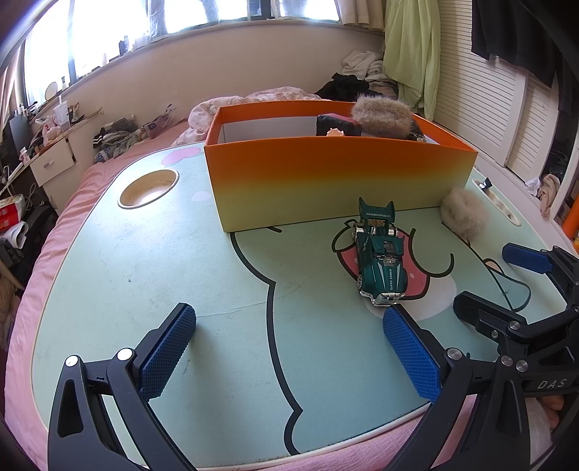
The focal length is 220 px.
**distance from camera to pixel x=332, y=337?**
I'd say 0.105m.

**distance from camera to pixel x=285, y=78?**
I'd say 1.034m.

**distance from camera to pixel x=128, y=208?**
I'd say 0.181m.

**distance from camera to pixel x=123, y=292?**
I'd say 0.119m.

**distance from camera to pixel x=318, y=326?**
I'd say 0.110m.

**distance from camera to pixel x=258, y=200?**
I'd say 0.140m.

